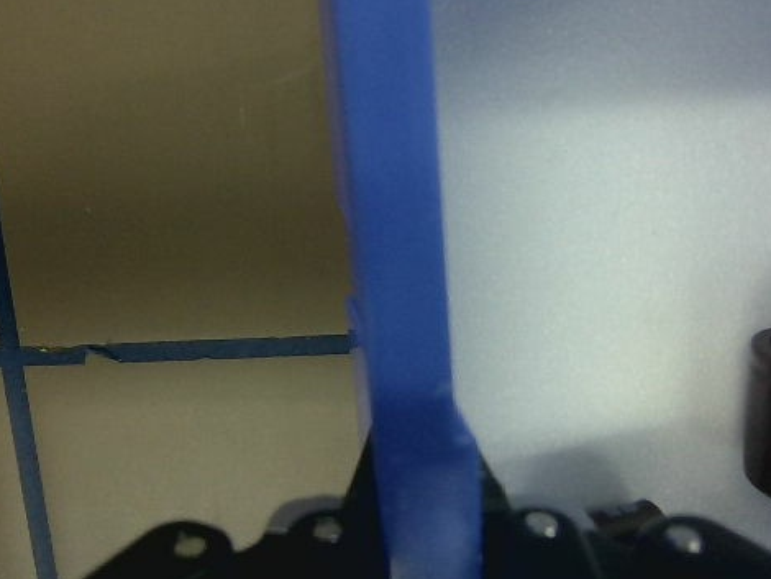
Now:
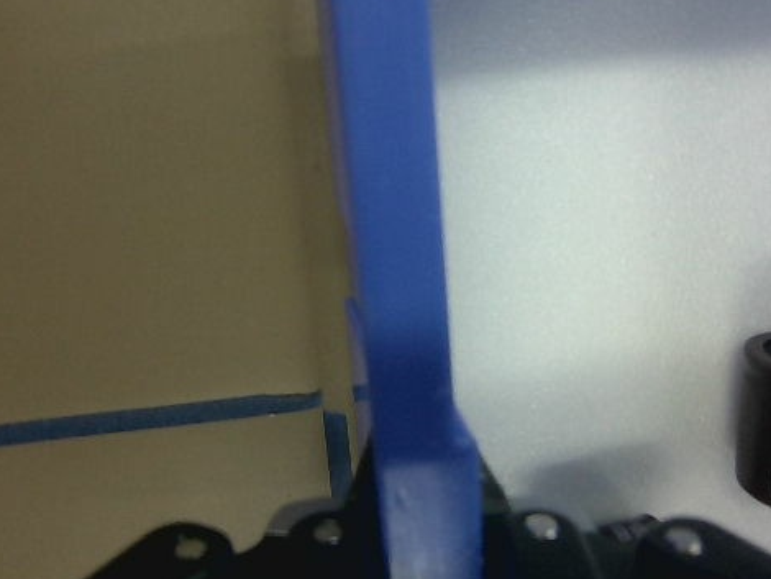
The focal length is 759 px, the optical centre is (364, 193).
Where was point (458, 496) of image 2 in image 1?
moved
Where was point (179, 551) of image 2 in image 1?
on the gripper
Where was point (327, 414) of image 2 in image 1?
out of view
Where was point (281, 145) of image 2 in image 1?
out of view
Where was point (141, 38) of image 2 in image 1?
out of view
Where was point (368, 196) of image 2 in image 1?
moved
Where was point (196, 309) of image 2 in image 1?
out of view
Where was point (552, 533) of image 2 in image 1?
on the gripper
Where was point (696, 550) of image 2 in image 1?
on the gripper
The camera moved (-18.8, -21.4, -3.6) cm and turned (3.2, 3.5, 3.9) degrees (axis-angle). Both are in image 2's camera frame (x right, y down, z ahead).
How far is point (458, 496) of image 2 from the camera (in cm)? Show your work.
In image 1: it moved, so can't triangulate
Depth by eye ≈ 10.0 cm
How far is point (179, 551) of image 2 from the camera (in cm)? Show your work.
In image 1: it moves with the camera, so can't triangulate
Depth by eye ≈ 10.7 cm
